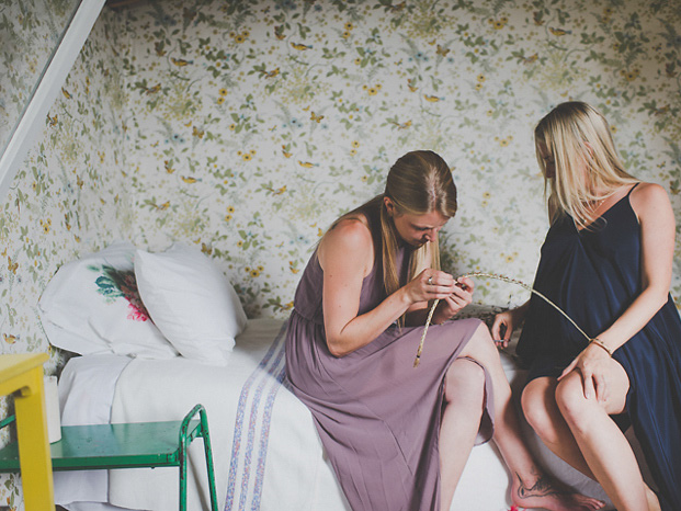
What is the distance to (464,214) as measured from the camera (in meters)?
2.51

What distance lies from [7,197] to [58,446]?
0.71m

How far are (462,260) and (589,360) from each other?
110 cm

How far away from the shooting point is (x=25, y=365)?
1.00m

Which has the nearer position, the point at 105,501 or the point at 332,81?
the point at 105,501

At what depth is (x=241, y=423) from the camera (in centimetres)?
160

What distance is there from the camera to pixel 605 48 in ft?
7.95

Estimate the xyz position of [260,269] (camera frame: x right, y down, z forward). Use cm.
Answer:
(-35, 6, 260)

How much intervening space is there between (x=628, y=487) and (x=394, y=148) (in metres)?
1.58

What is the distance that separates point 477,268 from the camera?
2528 mm

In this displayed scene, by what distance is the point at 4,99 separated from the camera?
51.6 inches

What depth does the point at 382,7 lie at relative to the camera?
8.11 ft

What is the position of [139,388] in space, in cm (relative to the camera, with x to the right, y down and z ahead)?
(-58, 38, 171)

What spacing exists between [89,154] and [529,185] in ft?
5.79

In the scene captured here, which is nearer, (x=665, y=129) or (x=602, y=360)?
(x=602, y=360)

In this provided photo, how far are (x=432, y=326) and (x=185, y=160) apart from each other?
56.9 inches

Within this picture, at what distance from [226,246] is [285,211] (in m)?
0.31

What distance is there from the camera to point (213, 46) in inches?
100

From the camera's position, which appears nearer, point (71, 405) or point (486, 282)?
point (71, 405)

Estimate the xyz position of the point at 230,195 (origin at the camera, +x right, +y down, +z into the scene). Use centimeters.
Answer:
(-48, -26, 257)

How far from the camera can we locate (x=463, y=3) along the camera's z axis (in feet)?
8.03
